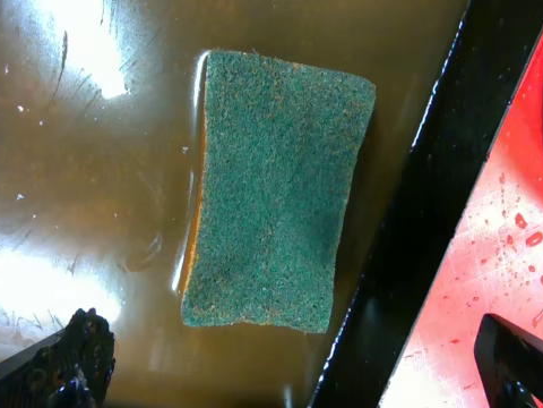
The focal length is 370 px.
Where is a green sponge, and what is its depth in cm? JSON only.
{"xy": [275, 186], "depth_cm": 14.1}
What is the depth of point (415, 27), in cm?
14.1
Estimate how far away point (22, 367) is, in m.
0.067
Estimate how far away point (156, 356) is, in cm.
15.8
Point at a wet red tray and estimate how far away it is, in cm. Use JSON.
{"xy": [497, 272], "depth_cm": 17.4}
